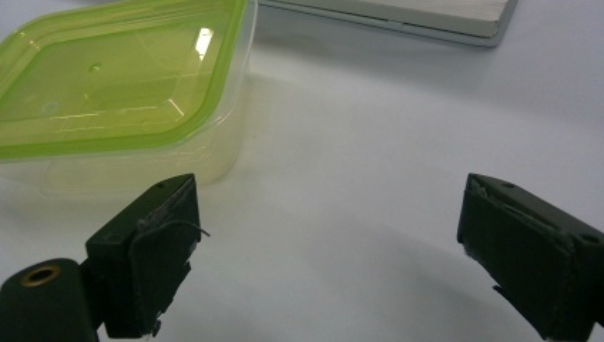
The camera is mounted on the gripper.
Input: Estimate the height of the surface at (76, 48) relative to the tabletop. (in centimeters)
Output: Its height is 4.5 centimetres.
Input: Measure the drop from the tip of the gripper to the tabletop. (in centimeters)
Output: The tips are 3.1 centimetres up.
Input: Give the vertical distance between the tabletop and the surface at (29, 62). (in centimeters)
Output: Its height is 4.5 centimetres.
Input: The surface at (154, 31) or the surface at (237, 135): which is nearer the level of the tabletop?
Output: It's the surface at (237, 135).
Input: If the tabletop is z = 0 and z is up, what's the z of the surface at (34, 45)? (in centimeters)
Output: It's 4.7 centimetres up.
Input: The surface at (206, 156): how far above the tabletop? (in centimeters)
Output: Its height is 0.0 centimetres.
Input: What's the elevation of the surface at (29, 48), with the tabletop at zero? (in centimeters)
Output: Its height is 4.7 centimetres.
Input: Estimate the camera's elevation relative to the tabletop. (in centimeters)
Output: The camera is at 13.0 centimetres.
